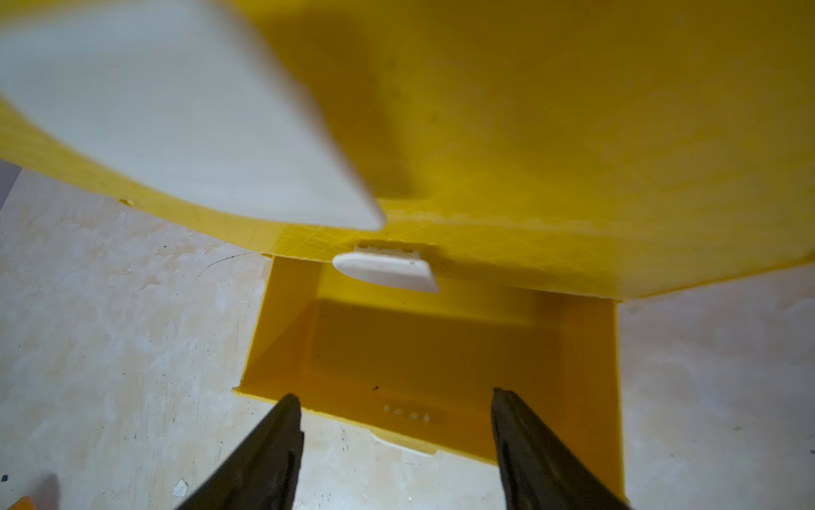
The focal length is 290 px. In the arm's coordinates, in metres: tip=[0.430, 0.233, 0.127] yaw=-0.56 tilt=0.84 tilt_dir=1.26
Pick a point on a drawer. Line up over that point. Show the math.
Drawer: at (468, 333)
Going straight down, the gripper lands at: (442, 382)
Error right in the picture: about 0.019 m
Error up in the picture: about 0.030 m
Picture right, in the arm's axes = (cos(yaw), sin(yaw)) = (cos(-0.56), sin(-0.56)) = (0.847, -0.531)
Picture up, in the arm's axes = (-sin(yaw), cos(yaw)) = (0.531, 0.847)
Move = error right * picture right + error up * picture up = 0.019 * (0.847, -0.531) + 0.030 * (0.531, 0.847) = (0.032, 0.015) m
Goal = tip + move = (0.430, 0.233) + (0.032, 0.015) = (0.462, 0.248) m
Distance to move = sqrt(0.032^2 + 0.015^2) = 0.035 m
Lined up before the move (within 0.02 m)? 0.035 >= 0.02, so no
